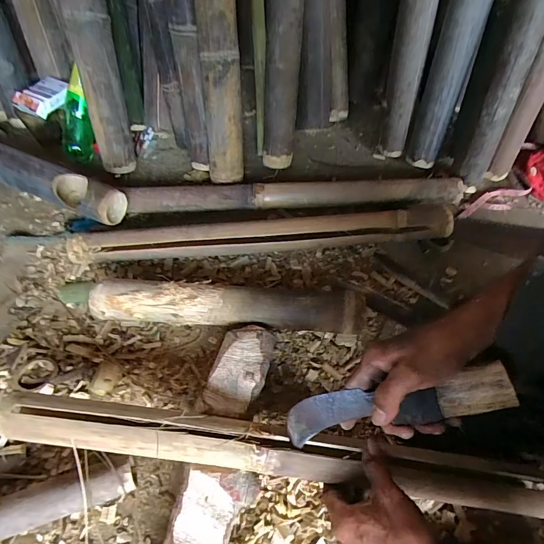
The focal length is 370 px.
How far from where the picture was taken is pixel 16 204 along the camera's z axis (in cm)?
74.5

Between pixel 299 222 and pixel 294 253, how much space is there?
60 millimetres

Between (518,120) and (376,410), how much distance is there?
0.62 meters

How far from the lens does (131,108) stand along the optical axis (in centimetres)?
79.0

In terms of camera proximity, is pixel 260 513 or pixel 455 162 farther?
pixel 455 162

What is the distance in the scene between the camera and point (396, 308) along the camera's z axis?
59.0 centimetres

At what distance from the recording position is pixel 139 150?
828mm

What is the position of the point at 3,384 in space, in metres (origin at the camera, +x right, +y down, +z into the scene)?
(-0.381, 0.162, 0.533)

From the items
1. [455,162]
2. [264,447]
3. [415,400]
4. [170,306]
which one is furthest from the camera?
[455,162]

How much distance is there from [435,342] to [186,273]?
44.4 cm

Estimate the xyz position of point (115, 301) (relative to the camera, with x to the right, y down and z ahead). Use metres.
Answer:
(-0.229, 0.046, 0.555)

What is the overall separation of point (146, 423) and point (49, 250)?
1.371 feet

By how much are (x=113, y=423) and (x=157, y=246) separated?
0.30 metres

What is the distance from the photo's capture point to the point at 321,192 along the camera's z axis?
686mm

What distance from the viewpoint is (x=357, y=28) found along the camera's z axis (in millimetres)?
759

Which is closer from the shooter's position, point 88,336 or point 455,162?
point 88,336

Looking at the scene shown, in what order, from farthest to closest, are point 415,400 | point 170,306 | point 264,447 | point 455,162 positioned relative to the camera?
point 455,162, point 170,306, point 264,447, point 415,400

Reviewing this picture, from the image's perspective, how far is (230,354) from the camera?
0.50 meters

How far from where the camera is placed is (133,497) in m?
0.46

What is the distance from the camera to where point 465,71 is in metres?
0.68

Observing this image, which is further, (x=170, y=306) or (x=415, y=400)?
(x=170, y=306)

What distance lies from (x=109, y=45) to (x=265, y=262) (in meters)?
0.45

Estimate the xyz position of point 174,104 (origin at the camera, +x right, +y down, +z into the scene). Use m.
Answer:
(-0.188, -0.323, 0.754)
